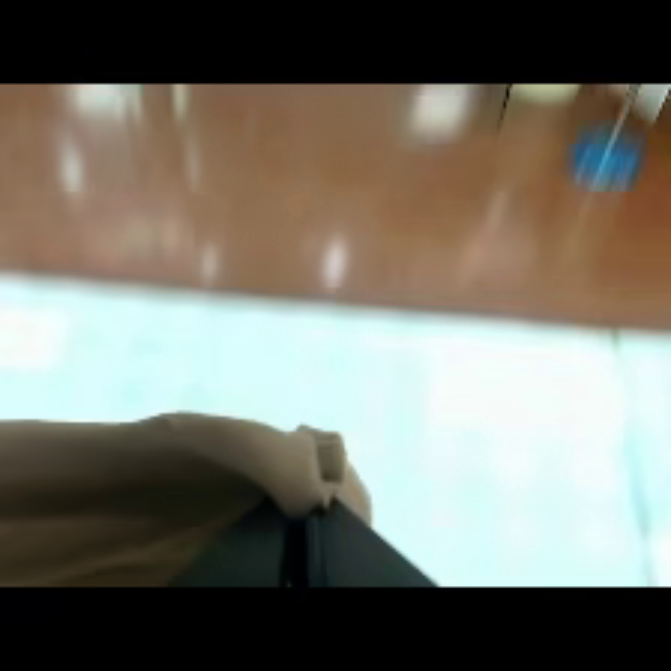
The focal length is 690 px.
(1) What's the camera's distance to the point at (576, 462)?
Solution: Its depth is about 73.5 centimetres.
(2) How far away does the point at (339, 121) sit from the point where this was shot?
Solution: Approximately 109.9 centimetres.
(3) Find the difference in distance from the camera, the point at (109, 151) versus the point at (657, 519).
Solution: by 35.9 centimetres
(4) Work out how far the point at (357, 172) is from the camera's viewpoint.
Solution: Roughly 102.4 centimetres.
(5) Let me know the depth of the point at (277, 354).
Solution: Depth: 82.3 centimetres.
